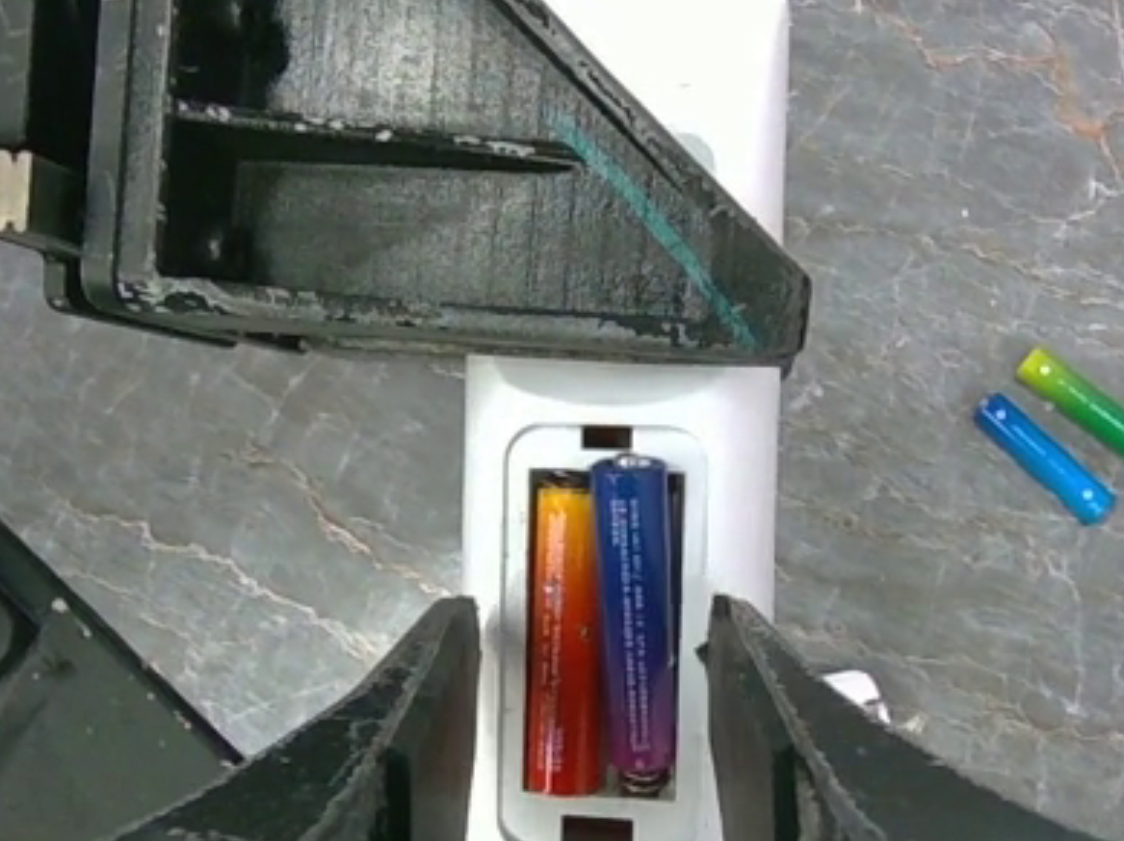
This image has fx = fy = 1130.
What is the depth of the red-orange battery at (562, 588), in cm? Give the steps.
Physical size: about 4.3 cm
Edge pixels: (562, 478), (562, 793)
Apparent size = 793 - 478 = 315 px
Depth = focal length * physical size / apparent size = 1130 * 4.3 / 315 = 15.4 cm
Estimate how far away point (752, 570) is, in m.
0.16
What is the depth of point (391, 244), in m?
0.15
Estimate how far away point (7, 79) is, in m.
0.13
